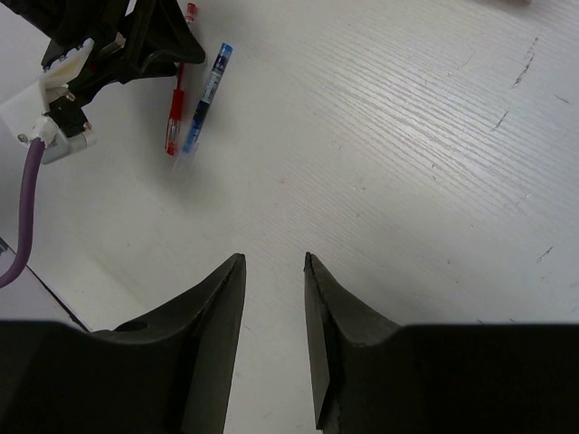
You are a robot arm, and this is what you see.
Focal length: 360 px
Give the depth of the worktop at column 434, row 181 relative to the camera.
approx. 282 millimetres
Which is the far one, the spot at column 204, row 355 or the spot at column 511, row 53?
the spot at column 511, row 53
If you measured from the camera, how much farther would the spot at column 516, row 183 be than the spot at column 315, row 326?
approx. 164 millimetres
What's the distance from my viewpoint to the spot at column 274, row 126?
approx. 330 millimetres
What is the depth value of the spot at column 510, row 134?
approx. 260 millimetres
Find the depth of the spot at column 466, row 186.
approx. 274 millimetres
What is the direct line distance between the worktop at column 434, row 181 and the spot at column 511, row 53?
approx. 105 millimetres
